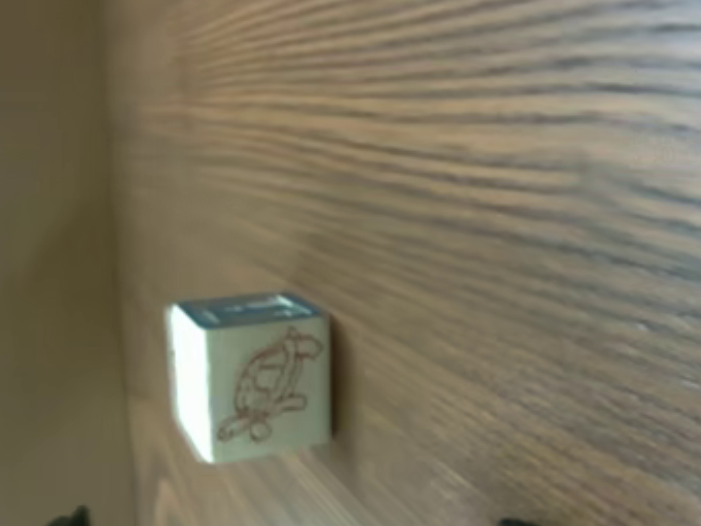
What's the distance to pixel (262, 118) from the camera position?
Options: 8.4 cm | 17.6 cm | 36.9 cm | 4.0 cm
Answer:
17.6 cm
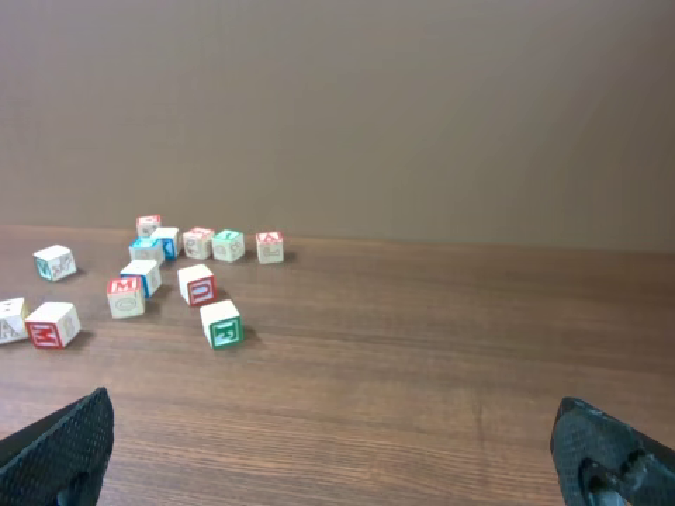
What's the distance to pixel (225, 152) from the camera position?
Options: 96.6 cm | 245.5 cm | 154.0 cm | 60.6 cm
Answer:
60.6 cm
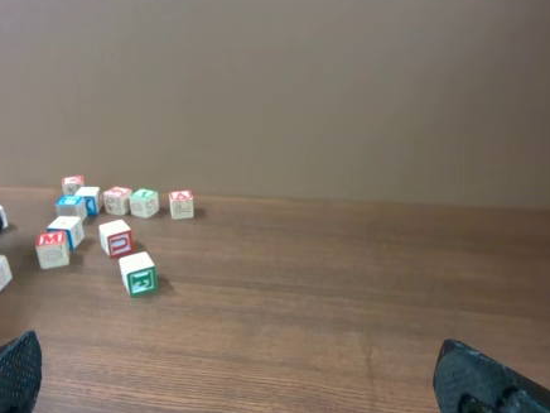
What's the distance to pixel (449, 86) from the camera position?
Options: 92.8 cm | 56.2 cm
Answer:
56.2 cm
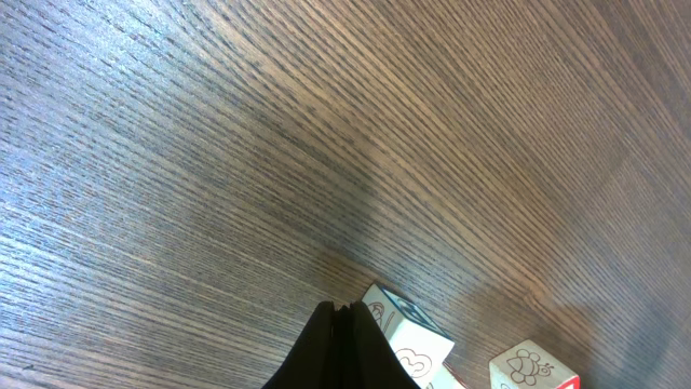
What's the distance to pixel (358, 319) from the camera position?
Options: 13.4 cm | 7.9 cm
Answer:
7.9 cm
